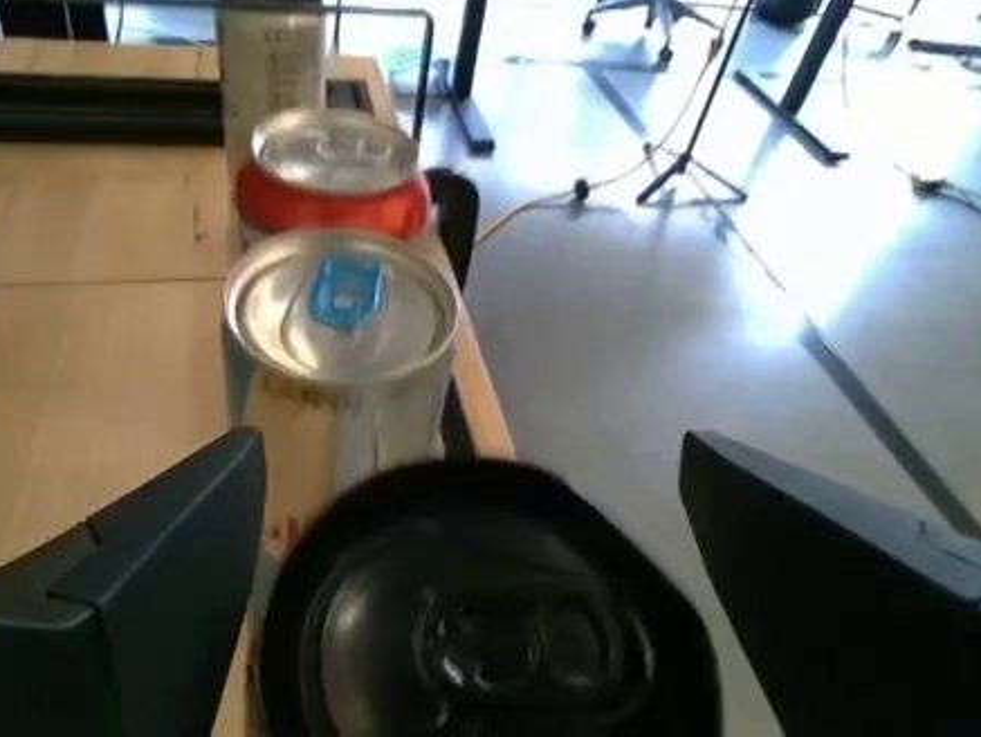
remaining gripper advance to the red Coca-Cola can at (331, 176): 13.4 cm
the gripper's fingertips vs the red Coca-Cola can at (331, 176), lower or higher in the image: lower
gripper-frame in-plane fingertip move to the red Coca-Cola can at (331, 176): left 4.0 cm / up 2.3 cm
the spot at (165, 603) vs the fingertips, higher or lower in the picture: lower
